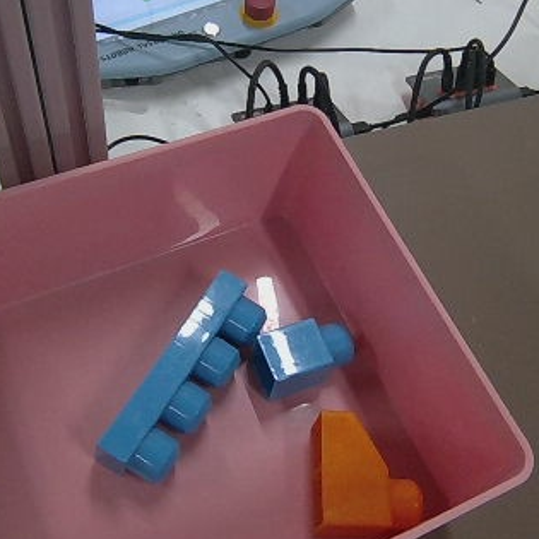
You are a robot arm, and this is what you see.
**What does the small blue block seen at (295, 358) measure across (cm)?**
4.0 cm

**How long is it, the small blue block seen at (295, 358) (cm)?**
6.1 cm

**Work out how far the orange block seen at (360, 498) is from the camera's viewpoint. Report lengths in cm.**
42.5 cm

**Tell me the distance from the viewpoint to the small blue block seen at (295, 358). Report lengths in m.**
0.460 m

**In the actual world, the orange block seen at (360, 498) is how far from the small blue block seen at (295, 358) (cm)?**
8.6 cm

